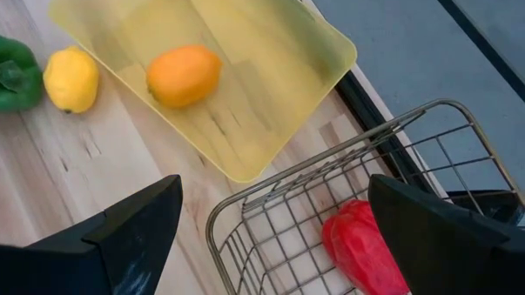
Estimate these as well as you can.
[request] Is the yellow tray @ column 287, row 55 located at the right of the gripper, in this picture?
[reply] yes
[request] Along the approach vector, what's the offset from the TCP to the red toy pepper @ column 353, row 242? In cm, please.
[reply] 9.9cm
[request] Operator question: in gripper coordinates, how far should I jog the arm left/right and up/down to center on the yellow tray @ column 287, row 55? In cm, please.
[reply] 3.5cm right, then 3.2cm up
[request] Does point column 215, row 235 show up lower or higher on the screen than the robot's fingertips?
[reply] lower
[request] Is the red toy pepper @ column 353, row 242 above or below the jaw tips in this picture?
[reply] below
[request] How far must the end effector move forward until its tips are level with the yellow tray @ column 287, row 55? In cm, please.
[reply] 27.0cm
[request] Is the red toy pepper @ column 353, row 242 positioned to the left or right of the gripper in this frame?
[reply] right
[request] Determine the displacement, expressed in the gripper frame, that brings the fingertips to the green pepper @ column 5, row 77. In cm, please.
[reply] 23.6cm left, then 2.0cm up, then 16.5cm forward
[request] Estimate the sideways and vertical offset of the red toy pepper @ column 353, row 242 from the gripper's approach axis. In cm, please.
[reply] 7.8cm right, then 11.0cm down
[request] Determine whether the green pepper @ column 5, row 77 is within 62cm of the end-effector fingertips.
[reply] yes
